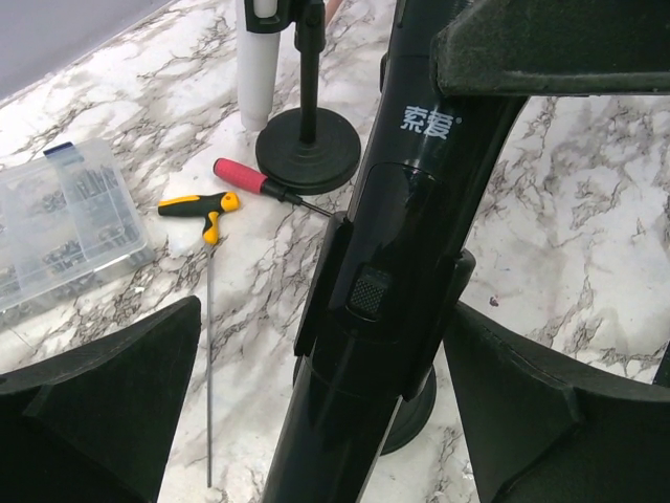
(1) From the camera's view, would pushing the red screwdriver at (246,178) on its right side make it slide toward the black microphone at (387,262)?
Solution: no
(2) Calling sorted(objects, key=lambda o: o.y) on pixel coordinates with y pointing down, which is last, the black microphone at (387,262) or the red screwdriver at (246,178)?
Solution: the black microphone
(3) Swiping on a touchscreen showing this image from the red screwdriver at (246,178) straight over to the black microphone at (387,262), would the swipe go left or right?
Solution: right
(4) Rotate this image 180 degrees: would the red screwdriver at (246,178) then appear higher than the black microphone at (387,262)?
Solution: no
